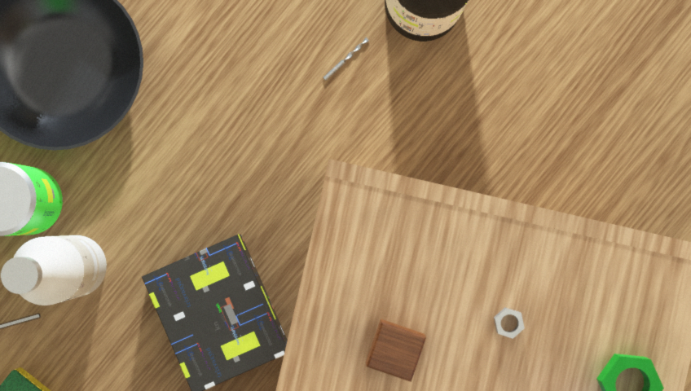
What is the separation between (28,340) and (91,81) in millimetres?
261

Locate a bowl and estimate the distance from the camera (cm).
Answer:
(66, 70), 133.3 cm

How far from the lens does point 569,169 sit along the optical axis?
1.34m

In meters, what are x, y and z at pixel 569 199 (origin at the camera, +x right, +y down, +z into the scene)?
(0.219, 0.004, 1.335)

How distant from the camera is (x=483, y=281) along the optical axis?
98.7cm

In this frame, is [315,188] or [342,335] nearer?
[342,335]

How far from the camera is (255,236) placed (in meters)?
1.33

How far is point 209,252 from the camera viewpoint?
128.6cm

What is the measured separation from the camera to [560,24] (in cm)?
133.8

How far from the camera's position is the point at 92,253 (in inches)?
50.25

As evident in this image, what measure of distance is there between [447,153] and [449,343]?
0.38 m

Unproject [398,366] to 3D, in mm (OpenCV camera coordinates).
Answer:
(37, 119, 953)

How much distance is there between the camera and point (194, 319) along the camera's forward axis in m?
1.28

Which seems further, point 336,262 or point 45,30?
point 45,30

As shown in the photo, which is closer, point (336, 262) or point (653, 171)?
point (336, 262)

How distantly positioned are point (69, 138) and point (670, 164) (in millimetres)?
583

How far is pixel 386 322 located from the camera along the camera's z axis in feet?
3.15

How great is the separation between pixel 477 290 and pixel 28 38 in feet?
1.89
